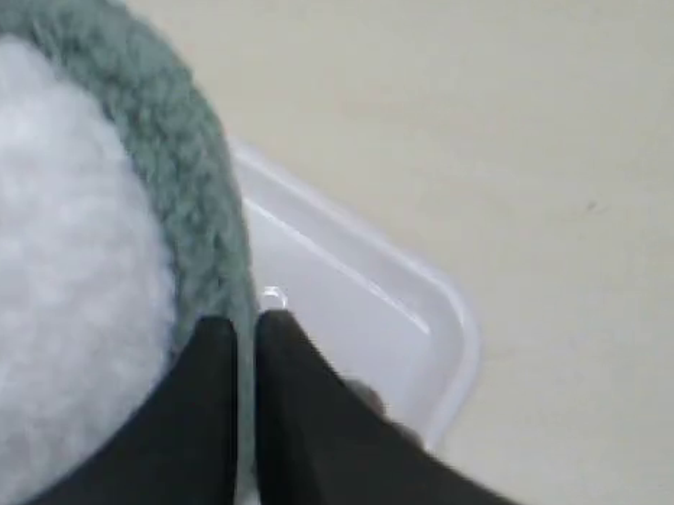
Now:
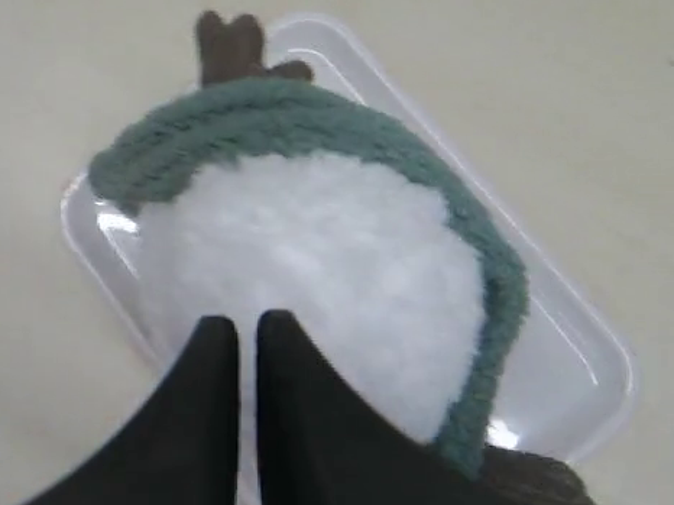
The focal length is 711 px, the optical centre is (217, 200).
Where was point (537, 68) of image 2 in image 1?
[271, 46]
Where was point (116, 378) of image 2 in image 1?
out of view
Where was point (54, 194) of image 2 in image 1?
out of view
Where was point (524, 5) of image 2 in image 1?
out of view
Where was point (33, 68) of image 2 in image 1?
out of view
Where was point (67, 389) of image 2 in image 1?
out of view
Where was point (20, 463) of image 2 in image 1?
out of view
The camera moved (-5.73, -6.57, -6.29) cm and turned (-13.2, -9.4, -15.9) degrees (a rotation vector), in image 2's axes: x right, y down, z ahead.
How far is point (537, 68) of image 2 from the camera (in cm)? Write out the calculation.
Match in image 1: (271, 46)
Lens distortion: small
Corrected for the turn = (271, 46) rotated by (13.2, 9.4, 15.9) degrees = (469, -103)
Disparity in y = -103 - 68 = -171 px
Pixels from centre = -103 - 200 = -303 px
Depth = (focal length · move down - pixels from centre · move ahead) / disparity = (711 · (-6.57) - (-303) · (-6.29)) / (-171) = (-4671.27 - 1905.87) / (-171) = -6577.14 / (-171) = 38.5 cm
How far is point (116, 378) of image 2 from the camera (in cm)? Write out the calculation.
Match in image 1: out of view, so can't triangulate
Depth ≈ 37.4 cm
